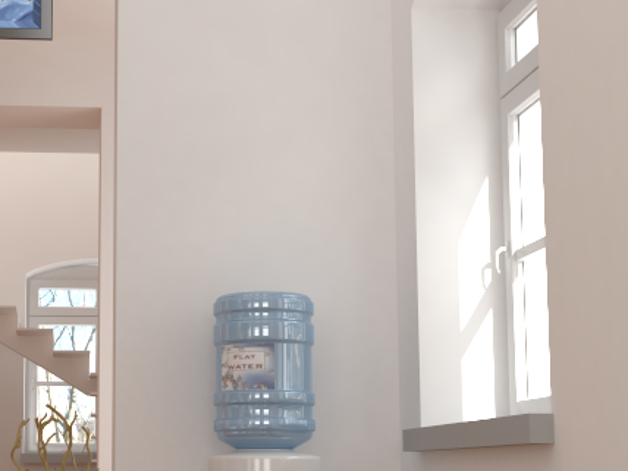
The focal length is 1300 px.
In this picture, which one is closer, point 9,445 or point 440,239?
point 440,239

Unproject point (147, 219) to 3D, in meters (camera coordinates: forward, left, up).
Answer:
(5.13, 0.66, 0.07)

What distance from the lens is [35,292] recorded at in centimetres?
1163

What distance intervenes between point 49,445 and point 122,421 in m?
6.74

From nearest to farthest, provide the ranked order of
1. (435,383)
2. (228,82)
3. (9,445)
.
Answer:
(435,383), (228,82), (9,445)

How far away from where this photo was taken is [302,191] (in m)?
5.27

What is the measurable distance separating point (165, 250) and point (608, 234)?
7.37 ft

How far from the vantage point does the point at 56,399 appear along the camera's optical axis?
13223 millimetres

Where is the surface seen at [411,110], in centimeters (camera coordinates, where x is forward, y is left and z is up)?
(512, -37, 48)

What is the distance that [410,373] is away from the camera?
505 cm

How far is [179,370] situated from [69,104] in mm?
3051

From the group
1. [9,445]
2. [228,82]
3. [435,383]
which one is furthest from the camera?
[9,445]

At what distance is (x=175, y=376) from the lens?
16.5 ft

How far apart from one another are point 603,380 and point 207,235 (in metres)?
2.22

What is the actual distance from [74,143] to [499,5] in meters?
5.49

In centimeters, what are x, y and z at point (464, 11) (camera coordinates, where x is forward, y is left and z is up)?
(521, -57, 86)

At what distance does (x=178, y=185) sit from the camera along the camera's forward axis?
5183 millimetres

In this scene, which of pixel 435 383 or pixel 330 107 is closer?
pixel 435 383

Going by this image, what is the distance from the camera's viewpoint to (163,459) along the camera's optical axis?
4.97m

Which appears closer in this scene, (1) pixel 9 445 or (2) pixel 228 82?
(2) pixel 228 82

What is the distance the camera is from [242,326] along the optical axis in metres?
4.71

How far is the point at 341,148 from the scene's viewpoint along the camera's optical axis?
17.5ft

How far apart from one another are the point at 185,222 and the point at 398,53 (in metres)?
1.09
